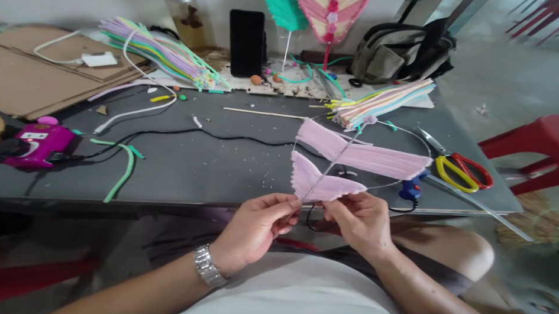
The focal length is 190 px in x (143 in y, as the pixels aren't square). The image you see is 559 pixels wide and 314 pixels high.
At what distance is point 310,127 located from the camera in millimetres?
271

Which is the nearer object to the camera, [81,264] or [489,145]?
[81,264]

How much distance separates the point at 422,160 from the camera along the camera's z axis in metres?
0.187

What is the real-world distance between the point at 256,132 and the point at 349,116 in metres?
0.206

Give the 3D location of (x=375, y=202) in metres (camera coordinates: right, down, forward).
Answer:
(0.115, 0.072, 0.224)

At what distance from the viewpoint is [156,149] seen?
36.7 cm

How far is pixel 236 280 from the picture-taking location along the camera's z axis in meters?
0.223

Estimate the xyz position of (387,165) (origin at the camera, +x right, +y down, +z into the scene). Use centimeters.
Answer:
(11.3, 1.3, 20.0)

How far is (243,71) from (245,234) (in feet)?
1.661

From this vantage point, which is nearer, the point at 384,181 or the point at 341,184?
the point at 341,184

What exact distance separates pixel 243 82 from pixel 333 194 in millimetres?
443

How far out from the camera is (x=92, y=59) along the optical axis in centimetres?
45.1

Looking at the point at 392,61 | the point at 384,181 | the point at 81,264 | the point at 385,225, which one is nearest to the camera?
the point at 385,225

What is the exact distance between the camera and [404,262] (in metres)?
0.213

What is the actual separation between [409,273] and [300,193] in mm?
173

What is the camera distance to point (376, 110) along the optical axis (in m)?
0.441

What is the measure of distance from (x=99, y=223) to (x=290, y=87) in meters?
0.976

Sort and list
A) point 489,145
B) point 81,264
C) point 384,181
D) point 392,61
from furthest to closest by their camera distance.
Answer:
point 489,145
point 81,264
point 392,61
point 384,181

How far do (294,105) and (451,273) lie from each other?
1.755 ft

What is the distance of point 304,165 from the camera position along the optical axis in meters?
0.259

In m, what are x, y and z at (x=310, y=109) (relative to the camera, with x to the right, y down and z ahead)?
(0.073, -0.145, 0.469)

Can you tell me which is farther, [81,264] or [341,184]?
[81,264]

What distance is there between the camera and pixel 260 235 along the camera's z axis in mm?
216
